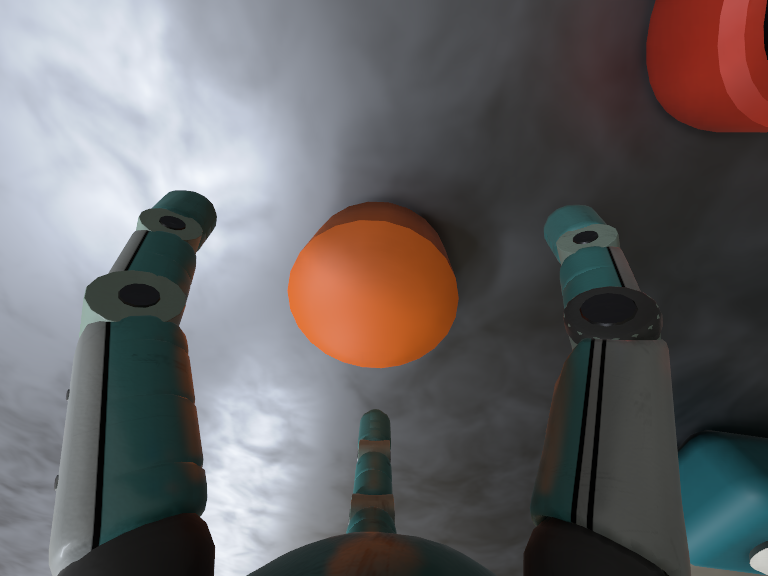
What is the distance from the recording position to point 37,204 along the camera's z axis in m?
0.18

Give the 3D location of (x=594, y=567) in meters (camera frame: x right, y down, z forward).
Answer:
(0.028, 0.037, 0.039)

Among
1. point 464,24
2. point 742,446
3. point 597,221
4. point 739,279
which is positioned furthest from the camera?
point 742,446

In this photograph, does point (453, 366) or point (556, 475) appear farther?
point (453, 366)

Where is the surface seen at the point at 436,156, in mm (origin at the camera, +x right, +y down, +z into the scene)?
(28, -70, 157)

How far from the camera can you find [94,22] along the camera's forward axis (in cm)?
13.8

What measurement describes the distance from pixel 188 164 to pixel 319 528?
0.41 metres

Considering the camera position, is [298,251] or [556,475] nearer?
[556,475]

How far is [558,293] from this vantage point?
0.19 meters

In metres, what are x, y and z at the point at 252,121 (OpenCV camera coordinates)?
(-0.069, -0.087, 0.154)

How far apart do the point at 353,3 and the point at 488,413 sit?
0.913 feet

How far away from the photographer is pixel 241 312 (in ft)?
0.69

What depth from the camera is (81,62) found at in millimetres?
146

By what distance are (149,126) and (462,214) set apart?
0.18 meters

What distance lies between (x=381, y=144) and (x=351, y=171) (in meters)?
0.02

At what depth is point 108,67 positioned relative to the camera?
146 mm

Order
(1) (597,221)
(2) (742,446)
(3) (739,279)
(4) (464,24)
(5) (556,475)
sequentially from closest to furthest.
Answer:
(5) (556,475) < (1) (597,221) < (4) (464,24) < (3) (739,279) < (2) (742,446)

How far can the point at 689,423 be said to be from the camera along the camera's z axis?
0.24 m

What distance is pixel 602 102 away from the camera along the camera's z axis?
142mm

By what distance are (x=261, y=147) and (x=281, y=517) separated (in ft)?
1.31

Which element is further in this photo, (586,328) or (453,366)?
(453,366)

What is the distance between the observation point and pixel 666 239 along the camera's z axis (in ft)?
0.56

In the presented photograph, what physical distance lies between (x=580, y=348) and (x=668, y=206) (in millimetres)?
163
